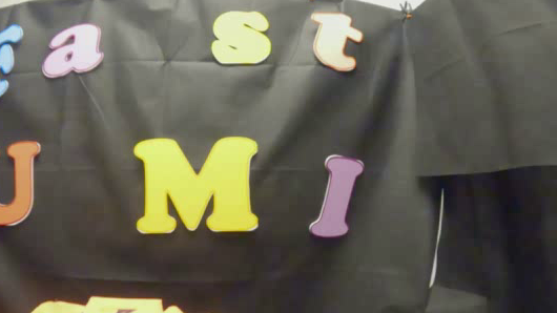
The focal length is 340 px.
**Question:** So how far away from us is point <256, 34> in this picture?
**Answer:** Approx. 105.0 centimetres

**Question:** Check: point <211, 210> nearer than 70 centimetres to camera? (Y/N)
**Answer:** N

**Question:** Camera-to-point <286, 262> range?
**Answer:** Approx. 98.6 centimetres

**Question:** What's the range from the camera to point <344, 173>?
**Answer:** Approx. 104.6 centimetres

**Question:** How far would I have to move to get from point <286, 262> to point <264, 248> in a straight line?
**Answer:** Approx. 8.7 centimetres

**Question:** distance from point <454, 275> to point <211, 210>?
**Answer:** Approx. 79.3 centimetres

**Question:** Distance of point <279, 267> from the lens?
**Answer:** Approx. 98.0 centimetres

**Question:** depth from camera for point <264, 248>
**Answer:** Approx. 97.6 centimetres

